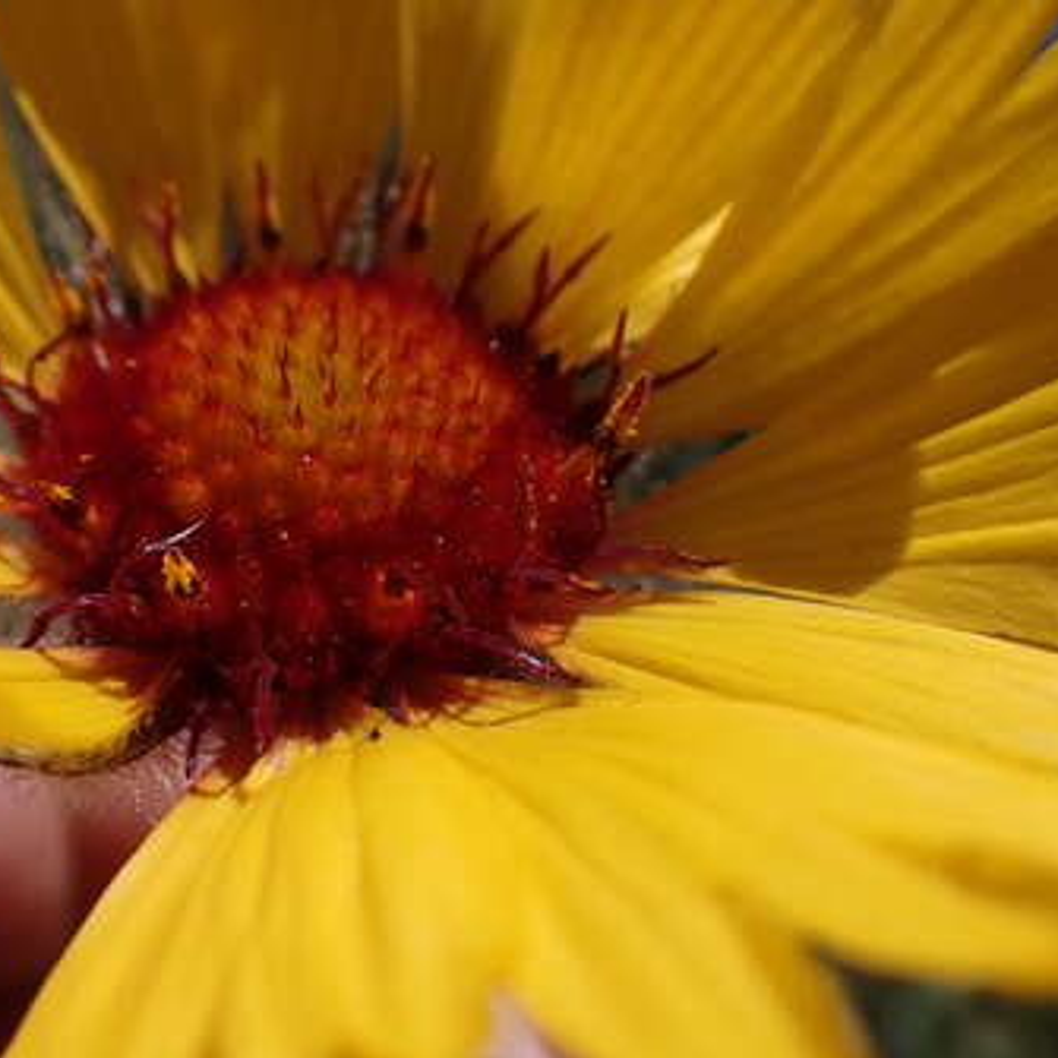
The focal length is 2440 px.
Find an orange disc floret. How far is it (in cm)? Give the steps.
Location: (307, 494)
Edges: (11, 475), (598, 519)
Size in the image = √((598 - 11)² + (519 - 475)²) = 589 px
True size ≈ 2.5 cm
Distance = focal length × true size / size in the image = 2440 × 2.5 / 589 = 10.4 cm
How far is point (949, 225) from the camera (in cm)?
10.0
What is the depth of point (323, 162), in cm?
12.1
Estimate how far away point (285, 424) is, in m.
0.105
